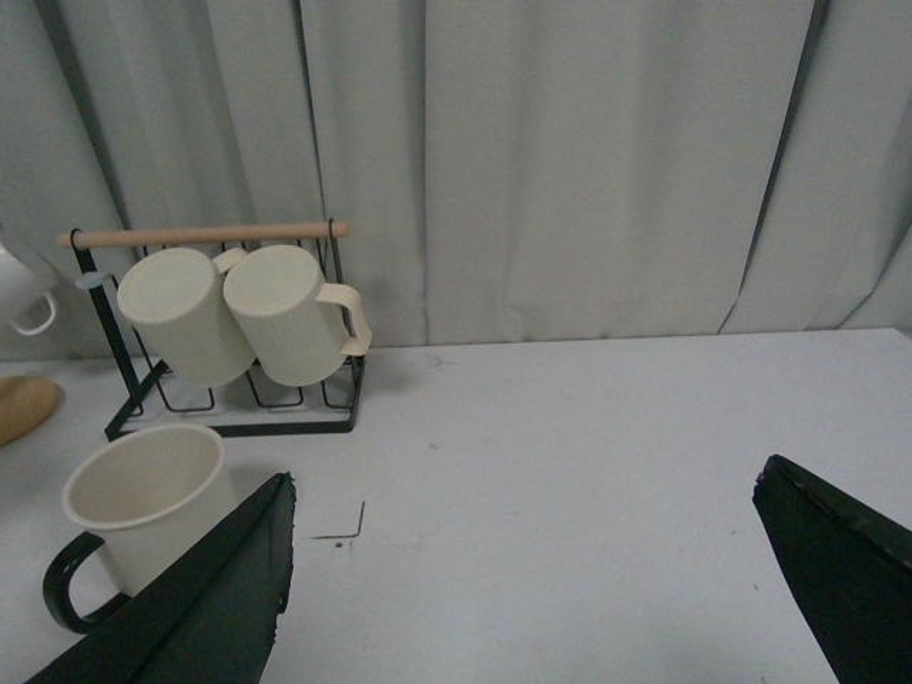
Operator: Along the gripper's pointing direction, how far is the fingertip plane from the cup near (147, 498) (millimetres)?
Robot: 218 mm
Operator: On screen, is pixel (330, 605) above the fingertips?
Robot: no
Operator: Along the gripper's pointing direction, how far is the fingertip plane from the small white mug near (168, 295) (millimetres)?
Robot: 312 mm
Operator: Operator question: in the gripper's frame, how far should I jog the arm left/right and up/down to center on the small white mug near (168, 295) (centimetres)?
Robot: left: 22.6 cm; down: 10.9 cm
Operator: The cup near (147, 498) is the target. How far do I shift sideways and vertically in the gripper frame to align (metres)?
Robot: left: 0.229 m; down: 0.224 m
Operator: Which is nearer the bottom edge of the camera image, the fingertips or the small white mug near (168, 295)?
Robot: the fingertips
